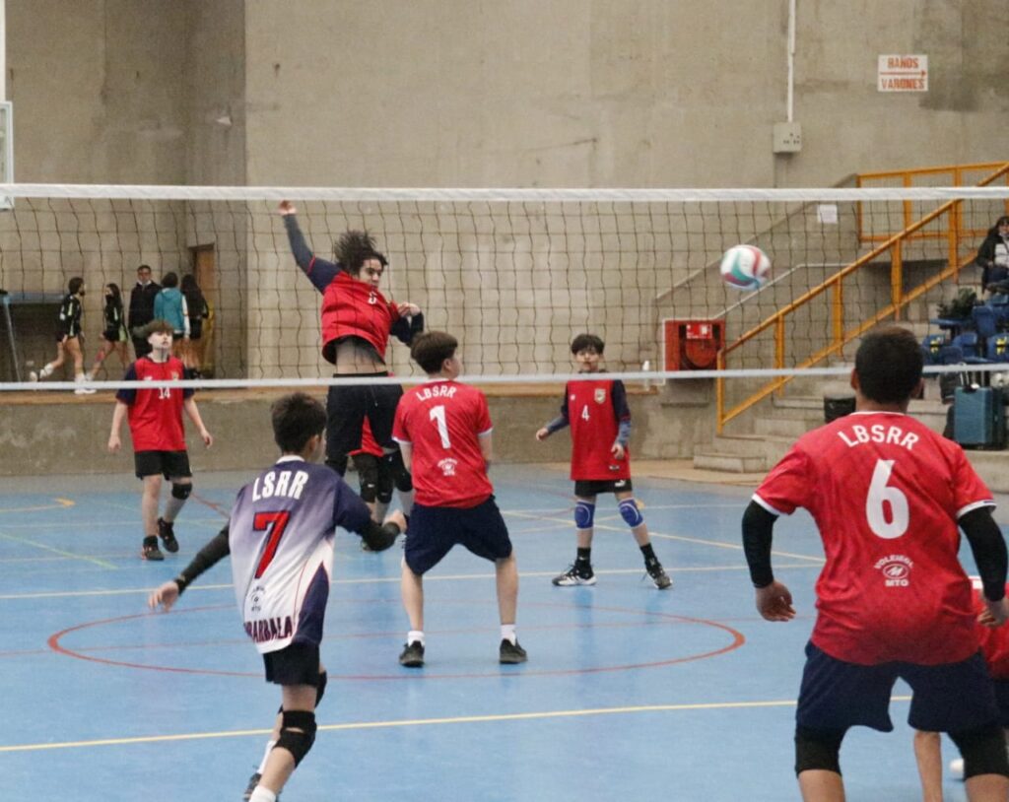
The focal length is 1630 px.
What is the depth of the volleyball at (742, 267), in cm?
1103.1
